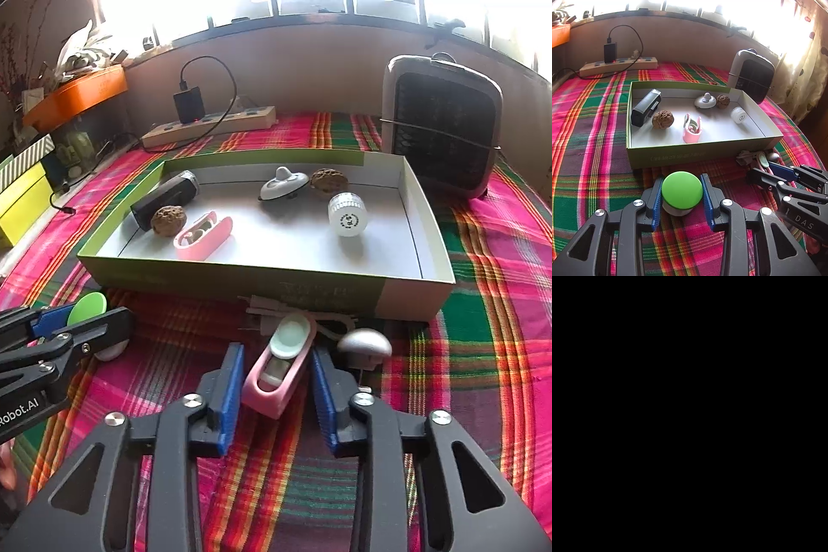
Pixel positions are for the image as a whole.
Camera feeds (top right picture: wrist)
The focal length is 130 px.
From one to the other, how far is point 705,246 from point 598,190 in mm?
119

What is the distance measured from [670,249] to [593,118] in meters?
0.205

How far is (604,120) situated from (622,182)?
11.0 cm

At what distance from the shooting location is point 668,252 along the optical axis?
3.16 inches

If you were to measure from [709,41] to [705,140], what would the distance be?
481 millimetres

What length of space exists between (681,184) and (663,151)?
35mm

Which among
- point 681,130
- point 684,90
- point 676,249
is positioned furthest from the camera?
point 684,90

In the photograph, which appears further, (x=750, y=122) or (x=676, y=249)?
(x=750, y=122)

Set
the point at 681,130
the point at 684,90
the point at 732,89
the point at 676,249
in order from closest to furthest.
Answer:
the point at 676,249, the point at 681,130, the point at 684,90, the point at 732,89

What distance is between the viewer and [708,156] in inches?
5.88

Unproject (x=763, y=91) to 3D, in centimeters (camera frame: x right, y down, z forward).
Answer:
(19.3, -12.1, 28.9)

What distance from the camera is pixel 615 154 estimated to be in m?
0.135

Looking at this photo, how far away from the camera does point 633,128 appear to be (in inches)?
6.49

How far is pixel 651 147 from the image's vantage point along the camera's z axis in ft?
0.357

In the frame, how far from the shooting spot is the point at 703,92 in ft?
0.833

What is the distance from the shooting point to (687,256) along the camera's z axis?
0.080m

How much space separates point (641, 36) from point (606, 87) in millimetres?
286

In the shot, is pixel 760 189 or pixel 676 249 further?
pixel 760 189

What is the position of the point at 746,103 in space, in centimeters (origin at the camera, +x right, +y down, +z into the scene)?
(12.8, -8.0, 27.1)

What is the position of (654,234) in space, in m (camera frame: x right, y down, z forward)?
(-0.030, 0.085, 0.090)

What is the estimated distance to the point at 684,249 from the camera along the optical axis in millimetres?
85

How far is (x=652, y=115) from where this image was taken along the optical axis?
0.192 metres

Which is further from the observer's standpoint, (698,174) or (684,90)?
(684,90)
